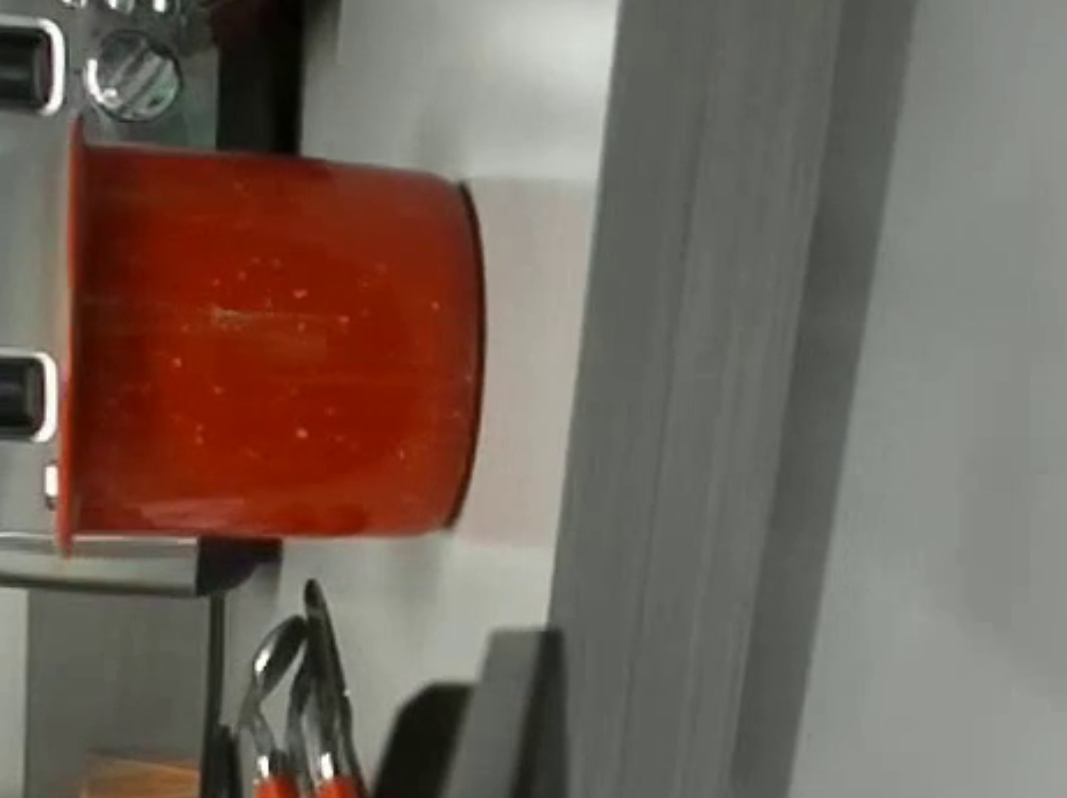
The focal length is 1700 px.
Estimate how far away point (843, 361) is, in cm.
33.1
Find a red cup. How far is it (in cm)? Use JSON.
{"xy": [269, 385], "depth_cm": 32.3}
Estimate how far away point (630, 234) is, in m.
0.276
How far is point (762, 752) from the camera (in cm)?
34.9
